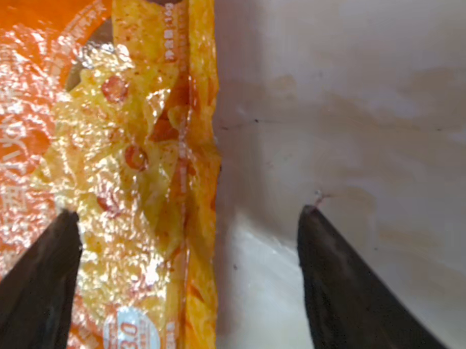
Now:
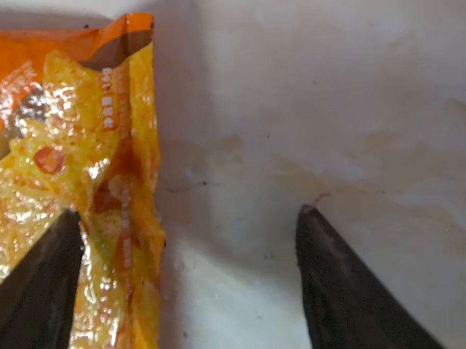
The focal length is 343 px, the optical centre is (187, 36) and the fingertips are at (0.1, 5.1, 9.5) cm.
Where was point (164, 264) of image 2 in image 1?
[216, 198]
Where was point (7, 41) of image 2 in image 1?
out of view
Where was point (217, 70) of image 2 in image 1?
[271, 11]
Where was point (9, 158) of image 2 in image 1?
[79, 87]
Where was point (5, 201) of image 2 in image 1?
[74, 128]
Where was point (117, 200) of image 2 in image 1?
[175, 131]
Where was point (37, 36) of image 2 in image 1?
out of view
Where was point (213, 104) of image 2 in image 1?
[266, 44]
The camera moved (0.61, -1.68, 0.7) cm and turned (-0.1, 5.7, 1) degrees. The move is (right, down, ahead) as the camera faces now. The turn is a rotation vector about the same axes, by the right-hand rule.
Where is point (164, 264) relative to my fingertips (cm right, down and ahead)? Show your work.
In image 1: (216, 198)
Lens distortion: small
With the camera's turn undone = (216, 198) rotated by (0.1, -5.7, -1) degrees = (185, 196)
Shift in y = 196 - 264 = -68 px
Pixels from centre = 196 - 36 = 160 px
Depth = (focal length * move down - pixels from centre * move ahead) / shift = (343 * (-1.68) - 160 * 0.7) / (-68) = (-576.24 - 112) / (-68) = -688.24 / (-68) = 10.1 cm
Right of the camera: about -0.7 cm
Down from the camera: about 6.3 cm
From the fingertips = (right, down, depth) - fingertips = (-0.7, 6.3, 10.1) - (0.1, 5.1, 9.5) = (-0.8, 1.2, 0.6) cm
If I closed now, would that point be between the fingertips? maybe
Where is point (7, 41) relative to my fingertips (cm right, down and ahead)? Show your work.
In image 1: out of view, so can't triangulate
Estimated depth: about 10.0 cm
Right of the camera = (x - centre x) * depth / focal length = (7 - 187) * 10.0 / 343 = -5.2 cm
Down from the camera = (y - centre y) * depth / focal length = (41 - 36) * 10.0 / 343 = 0.1 cm
From the fingertips = (right, down, depth) - fingertips = (-5.2, 0.1, 10.0) - (0.1, 5.1, 9.5) = (-5.3, -5.0, 0.5) cm
If I closed now, would that point be between the fingertips? no
